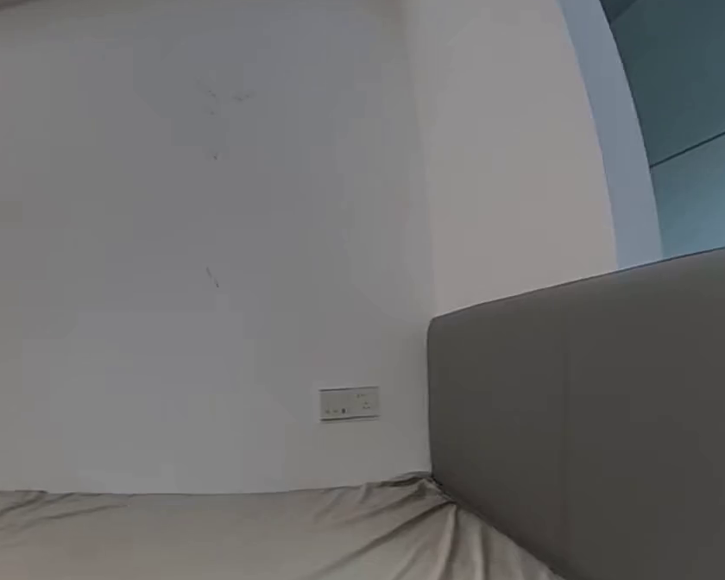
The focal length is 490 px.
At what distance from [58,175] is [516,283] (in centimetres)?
139.4

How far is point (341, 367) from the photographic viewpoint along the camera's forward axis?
1.469 meters

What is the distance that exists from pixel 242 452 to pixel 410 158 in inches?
42.76

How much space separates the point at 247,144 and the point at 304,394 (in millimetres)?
810

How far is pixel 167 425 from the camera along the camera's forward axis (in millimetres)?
1334

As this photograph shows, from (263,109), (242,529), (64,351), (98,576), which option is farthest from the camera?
(263,109)

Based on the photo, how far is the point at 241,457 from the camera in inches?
53.82

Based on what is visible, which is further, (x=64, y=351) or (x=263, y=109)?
(x=263, y=109)

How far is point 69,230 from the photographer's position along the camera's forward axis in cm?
136.0

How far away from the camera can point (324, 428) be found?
1431 millimetres

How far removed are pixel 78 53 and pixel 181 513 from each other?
1.596m

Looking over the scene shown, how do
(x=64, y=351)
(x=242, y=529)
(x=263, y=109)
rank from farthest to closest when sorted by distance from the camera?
(x=263, y=109) → (x=64, y=351) → (x=242, y=529)

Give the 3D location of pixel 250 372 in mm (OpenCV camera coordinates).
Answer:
(-330, 241, 1411)

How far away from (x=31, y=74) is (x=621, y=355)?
1915 mm

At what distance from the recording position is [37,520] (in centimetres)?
96.9

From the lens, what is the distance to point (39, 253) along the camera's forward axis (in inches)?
52.29

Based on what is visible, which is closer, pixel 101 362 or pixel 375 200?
pixel 101 362

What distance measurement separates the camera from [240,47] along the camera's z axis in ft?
5.168

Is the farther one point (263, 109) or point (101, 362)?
point (263, 109)

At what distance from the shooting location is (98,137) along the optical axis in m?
1.426

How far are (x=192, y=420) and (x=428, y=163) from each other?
109.8 centimetres

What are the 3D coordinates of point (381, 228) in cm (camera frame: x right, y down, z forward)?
(6.1, -19.6, 156.1)

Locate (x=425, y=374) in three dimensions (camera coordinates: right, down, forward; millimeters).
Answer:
(198, 256, 1516)
